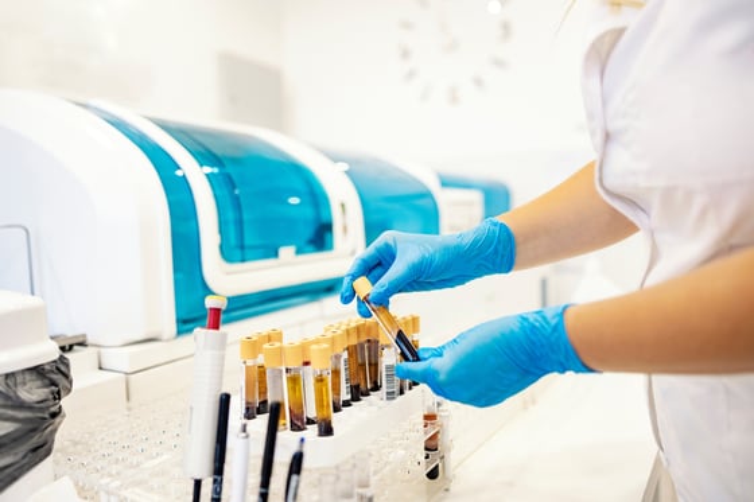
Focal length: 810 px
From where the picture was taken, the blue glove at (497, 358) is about seventy-eight centimetres away.
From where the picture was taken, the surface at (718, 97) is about seventy-five centimetres away.
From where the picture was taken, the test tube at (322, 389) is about seventy-eight centimetres away.
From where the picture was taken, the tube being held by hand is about eighty-seven centimetres away.
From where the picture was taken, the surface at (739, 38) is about seventy-five centimetres away.
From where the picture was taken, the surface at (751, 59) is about seventy-five centimetres away.
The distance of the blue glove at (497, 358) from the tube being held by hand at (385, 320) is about fourteen centimetres.
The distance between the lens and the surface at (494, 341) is seventy-eight centimetres.
